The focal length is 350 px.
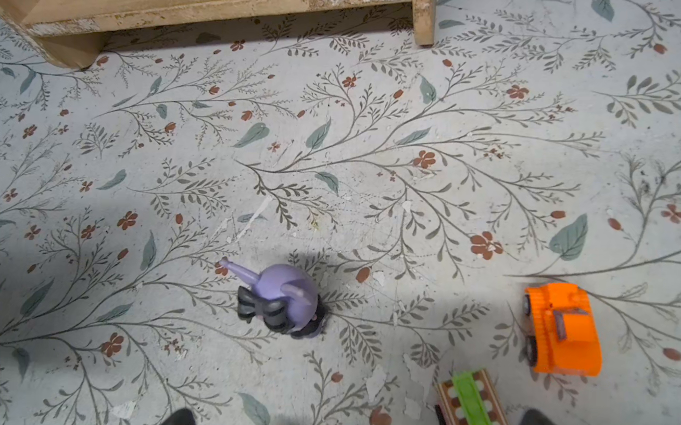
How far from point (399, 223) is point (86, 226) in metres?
0.262

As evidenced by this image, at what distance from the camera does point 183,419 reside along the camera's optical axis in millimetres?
87

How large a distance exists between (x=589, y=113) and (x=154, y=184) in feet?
1.135

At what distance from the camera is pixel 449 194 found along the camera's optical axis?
0.240 m

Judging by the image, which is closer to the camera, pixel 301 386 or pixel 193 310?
pixel 301 386

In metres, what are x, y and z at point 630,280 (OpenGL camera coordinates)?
(0.164, -0.036, -0.188)

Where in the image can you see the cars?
(559, 326)

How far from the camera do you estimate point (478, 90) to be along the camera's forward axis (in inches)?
10.91

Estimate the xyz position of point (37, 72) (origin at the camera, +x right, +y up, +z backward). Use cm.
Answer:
(-36.0, 15.6, -44.4)

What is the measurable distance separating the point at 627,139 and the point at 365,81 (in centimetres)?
20.0

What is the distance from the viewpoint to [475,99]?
0.274m

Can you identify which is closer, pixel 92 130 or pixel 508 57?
pixel 508 57

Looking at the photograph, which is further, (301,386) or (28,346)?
(28,346)

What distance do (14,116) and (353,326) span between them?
0.447 metres

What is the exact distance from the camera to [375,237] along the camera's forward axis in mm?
238

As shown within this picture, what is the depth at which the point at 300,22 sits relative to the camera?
37.3 cm

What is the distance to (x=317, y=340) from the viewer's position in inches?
8.42

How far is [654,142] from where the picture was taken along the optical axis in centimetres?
22.2
